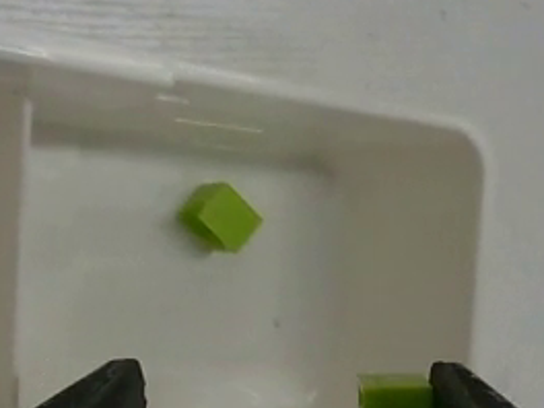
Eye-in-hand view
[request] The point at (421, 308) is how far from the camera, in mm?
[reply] 231 millimetres
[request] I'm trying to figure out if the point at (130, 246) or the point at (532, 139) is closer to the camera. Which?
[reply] the point at (130, 246)
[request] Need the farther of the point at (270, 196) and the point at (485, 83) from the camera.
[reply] the point at (485, 83)
